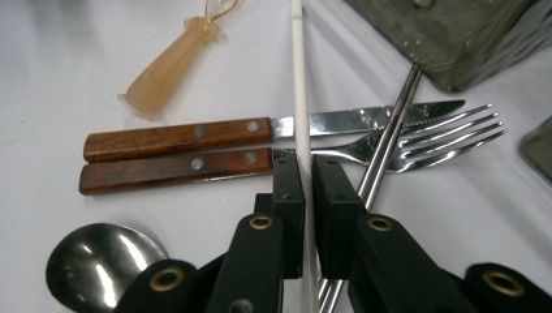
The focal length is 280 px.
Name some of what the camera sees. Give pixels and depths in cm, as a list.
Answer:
- knife (261,133): 14.3 cm
- chopstick (298,98): 15.2 cm
- metal spoon (98,260): 11.8 cm

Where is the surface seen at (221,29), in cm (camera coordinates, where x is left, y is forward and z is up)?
(3.7, 19.7, 9.0)

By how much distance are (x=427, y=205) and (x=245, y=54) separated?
0.452ft

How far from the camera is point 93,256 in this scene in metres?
0.118

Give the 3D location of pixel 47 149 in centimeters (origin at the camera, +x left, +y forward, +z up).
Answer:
(13.3, 16.3, 0.5)

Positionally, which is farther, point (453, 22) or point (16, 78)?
point (16, 78)

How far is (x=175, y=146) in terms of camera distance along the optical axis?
0.465 feet

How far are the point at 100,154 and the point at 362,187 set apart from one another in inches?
5.14

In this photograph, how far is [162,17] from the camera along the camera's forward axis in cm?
21.0

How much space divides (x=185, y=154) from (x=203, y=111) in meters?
0.034

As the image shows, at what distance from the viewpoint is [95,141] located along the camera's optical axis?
5.72 inches

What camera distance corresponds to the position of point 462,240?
0.397ft

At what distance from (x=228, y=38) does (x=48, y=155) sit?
0.131m

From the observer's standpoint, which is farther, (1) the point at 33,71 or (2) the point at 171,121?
(1) the point at 33,71

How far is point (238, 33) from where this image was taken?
0.194 meters

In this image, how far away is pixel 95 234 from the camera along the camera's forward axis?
4.79 inches

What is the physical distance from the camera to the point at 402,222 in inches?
4.99

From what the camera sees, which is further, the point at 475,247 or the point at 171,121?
the point at 171,121
